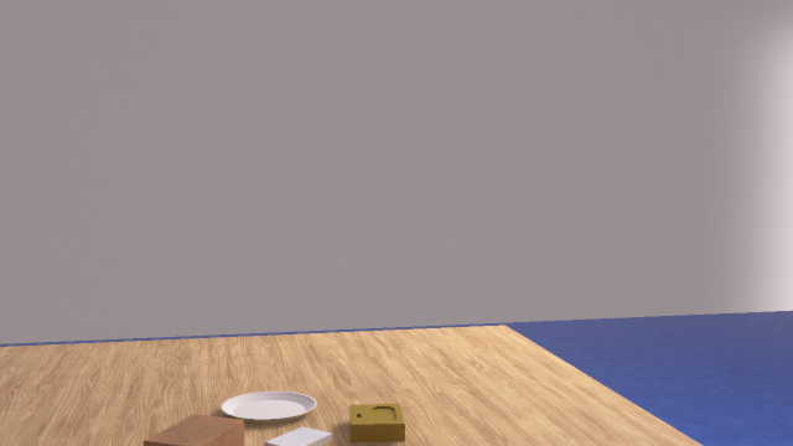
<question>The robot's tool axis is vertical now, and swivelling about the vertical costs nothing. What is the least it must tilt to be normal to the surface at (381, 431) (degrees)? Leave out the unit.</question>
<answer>90</answer>
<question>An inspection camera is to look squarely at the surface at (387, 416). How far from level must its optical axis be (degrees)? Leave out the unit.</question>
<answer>87</answer>
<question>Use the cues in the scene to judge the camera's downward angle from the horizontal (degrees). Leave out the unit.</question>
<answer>5</answer>
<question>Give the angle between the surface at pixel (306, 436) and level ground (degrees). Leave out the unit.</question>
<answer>1</answer>
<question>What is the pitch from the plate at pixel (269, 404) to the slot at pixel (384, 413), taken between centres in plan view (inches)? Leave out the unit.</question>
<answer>7</answer>
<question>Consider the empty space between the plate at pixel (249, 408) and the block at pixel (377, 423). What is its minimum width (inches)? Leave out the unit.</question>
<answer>2</answer>
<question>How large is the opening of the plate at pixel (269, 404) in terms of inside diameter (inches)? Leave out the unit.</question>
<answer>5</answer>
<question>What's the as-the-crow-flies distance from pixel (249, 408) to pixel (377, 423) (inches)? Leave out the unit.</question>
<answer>9</answer>
